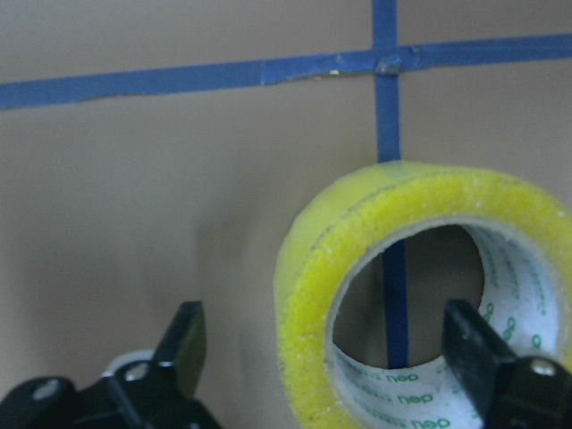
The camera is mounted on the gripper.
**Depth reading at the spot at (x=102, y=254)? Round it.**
around 18 cm

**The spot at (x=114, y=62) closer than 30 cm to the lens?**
yes

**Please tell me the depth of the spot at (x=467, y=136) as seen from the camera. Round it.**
around 18 cm

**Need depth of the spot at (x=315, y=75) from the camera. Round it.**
around 17 cm

